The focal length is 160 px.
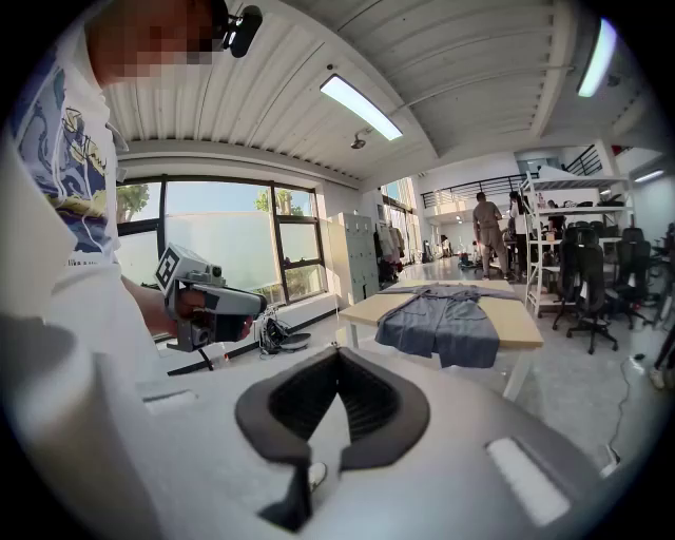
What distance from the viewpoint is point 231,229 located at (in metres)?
2.100

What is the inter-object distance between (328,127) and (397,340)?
253.5 cm

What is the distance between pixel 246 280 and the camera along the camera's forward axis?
7.389 feet

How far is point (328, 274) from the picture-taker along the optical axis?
10.505 feet

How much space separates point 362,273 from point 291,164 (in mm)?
2332

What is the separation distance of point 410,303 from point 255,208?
103.04 inches

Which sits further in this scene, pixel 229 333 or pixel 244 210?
pixel 244 210

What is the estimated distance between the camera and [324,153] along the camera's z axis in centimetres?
236.9

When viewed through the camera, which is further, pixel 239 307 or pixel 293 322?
pixel 293 322

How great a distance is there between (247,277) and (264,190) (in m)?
1.514

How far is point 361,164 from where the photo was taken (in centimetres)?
286.3

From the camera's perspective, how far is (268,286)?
2.491 metres

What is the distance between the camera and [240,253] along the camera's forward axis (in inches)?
86.75

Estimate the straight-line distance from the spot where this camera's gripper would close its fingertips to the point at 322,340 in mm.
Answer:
2241

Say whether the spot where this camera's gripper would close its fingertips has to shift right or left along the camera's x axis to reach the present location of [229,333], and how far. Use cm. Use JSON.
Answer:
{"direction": "left", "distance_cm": 16.4}

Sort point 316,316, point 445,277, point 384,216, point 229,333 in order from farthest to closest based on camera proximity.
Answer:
point 384,216
point 445,277
point 316,316
point 229,333

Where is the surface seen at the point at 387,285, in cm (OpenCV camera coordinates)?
(115.3, 36.6, 372.5)

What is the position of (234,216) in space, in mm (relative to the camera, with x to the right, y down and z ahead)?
(-1620, -825, 2124)

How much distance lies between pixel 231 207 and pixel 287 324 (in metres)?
2.035

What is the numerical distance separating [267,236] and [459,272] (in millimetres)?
4647

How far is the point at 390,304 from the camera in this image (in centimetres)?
99.9

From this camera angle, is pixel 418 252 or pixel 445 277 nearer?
pixel 445 277

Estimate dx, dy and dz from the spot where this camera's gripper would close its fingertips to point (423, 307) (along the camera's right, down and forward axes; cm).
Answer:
(47.6, 15.6, 71.2)

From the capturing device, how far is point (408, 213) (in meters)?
6.013

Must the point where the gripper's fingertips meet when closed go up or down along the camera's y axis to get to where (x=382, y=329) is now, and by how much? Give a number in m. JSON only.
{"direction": "down", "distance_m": 0.241}

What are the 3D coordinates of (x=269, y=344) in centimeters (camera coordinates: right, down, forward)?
(-91.5, 96.8, 186.3)

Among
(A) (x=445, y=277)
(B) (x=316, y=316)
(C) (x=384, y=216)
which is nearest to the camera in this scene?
(B) (x=316, y=316)
